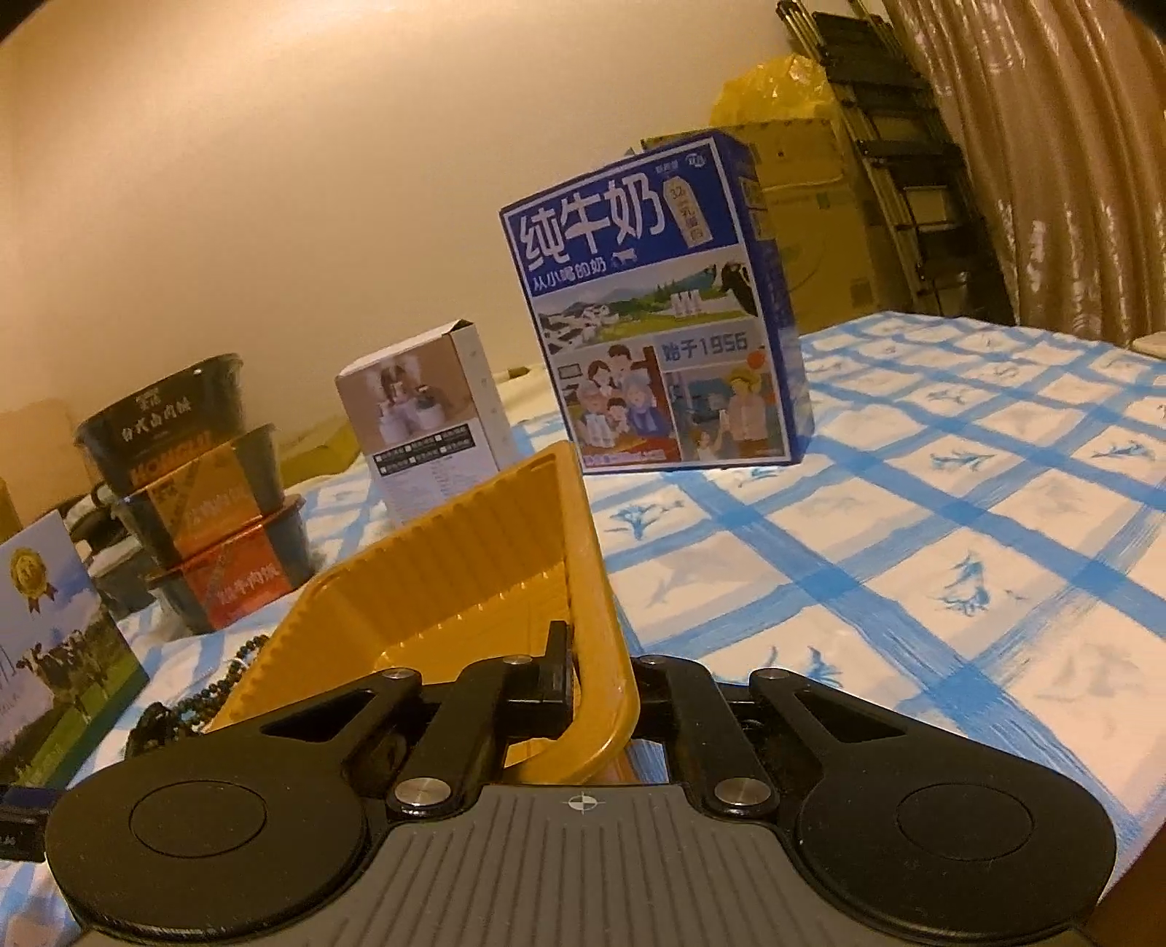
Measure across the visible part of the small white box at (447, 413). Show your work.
True size ≈ 15.3 cm
Edges: (361, 448), (497, 394)
Size in pixels = √((497 - 361)² + (448 - 394)²) = 146 px
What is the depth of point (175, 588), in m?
0.44
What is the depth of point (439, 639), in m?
0.31
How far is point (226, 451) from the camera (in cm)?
44.7
